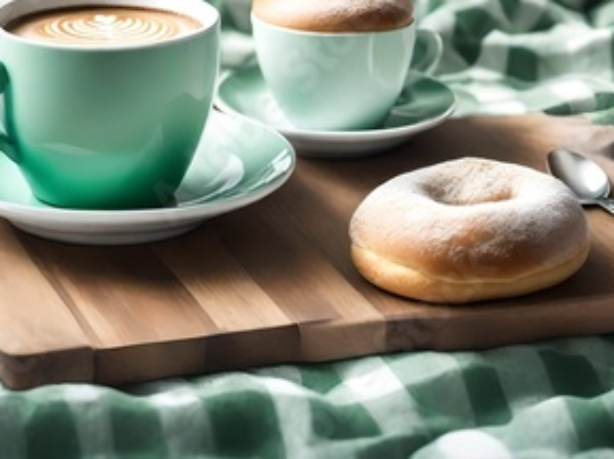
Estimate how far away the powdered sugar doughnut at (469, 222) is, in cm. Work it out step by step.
Edges: (350, 247), (587, 217)
True size ≈ 9.7 cm
Size in pixels = √((587 - 350)² + (247 - 217)²) = 239 px
Focal length ≈ 2220 px
Distance from the camera = focal length · true size / size in pixels = 2220 · 9.7 / 239 = 90.1 cm
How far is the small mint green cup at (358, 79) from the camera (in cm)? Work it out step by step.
Edges: (255, 49), (441, 57)
True size ≈ 8.8 cm
Size in pixels = √((441 - 255)² + (57 - 49)²) = 186 px
Distance from the camera = focal length · true size / size in pixels = 2220 · 8.8 / 186 = 105.0 cm
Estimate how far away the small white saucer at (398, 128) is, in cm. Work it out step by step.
Edges: (217, 90), (454, 111)
True size ≈ 11.7 cm
Size in pixels = √((454 - 217)² + (111 - 90)²) = 238 px
Distance from the camera = focal length · true size / size in pixels = 2220 · 11.7 / 238 = 109.1 cm
